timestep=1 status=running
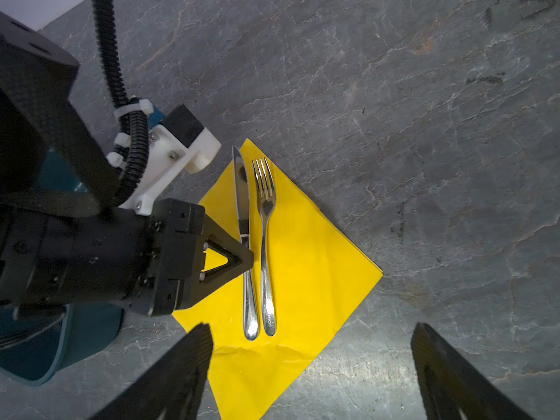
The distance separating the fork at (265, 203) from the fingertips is 0.172 m.
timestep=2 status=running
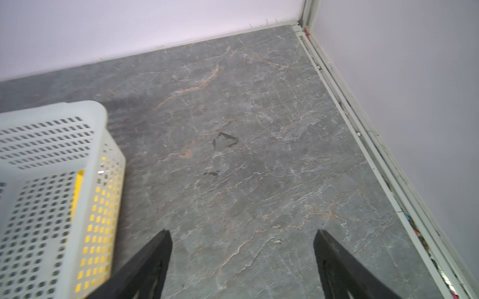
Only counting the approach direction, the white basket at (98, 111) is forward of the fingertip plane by 0.165 m.
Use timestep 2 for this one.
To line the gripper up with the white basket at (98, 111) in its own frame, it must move 0.020 m up.
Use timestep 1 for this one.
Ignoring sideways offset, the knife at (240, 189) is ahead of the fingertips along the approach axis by 0.181 m.
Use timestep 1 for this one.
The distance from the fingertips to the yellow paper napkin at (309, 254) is 0.132 m.
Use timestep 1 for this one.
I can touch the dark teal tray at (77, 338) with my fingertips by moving 0.243 m to the left, 0.143 m down and 0.101 m forward.
